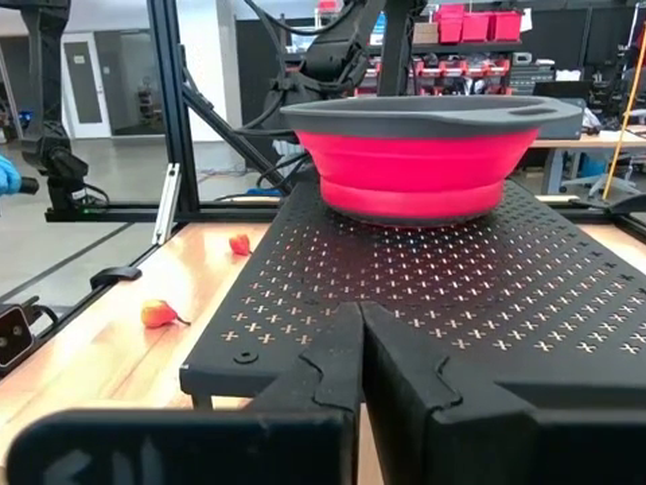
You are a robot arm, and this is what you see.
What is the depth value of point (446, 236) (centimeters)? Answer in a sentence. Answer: I'd say 31.5 cm.
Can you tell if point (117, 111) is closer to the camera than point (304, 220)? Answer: No
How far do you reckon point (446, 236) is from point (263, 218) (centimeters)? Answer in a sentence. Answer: I get 74.2 cm.
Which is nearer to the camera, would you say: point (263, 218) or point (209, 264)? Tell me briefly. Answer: Should be point (209, 264).
